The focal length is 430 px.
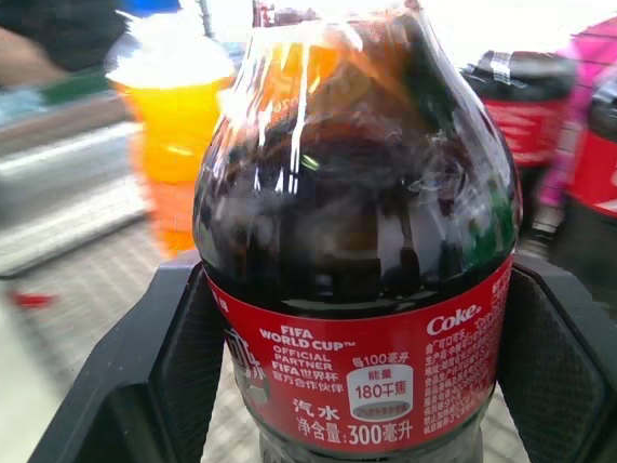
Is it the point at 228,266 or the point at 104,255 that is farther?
the point at 104,255

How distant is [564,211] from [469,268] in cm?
17.2

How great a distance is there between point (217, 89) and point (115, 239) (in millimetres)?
152

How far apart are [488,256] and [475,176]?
0.039 ft

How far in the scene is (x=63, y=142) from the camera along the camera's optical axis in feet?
1.130

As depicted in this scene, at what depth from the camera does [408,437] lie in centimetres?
7.1

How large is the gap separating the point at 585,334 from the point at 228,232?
54 millimetres

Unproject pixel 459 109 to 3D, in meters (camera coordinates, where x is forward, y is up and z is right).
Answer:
(0.066, 0.019, 0.024)

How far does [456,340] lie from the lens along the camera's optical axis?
2.53 inches

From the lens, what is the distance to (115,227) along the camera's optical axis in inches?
12.52

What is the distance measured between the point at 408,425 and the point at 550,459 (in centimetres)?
2.2

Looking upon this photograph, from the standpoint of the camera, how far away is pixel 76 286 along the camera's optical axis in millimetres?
271

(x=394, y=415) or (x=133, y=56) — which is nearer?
(x=394, y=415)

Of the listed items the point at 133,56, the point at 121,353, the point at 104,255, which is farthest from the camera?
the point at 104,255

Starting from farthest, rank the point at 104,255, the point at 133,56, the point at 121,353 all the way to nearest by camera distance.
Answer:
the point at 104,255
the point at 133,56
the point at 121,353

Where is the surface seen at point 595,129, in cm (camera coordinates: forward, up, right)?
(17.6, 4.3, 12.0)

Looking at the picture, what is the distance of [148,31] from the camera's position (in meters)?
0.199

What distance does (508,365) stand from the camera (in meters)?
0.079

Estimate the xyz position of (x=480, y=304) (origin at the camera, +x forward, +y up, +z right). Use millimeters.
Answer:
(64, -11, 26)

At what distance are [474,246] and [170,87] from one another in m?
0.183

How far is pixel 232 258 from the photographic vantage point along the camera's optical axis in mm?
64

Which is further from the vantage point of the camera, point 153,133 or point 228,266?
point 153,133

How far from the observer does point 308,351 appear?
0.204 feet
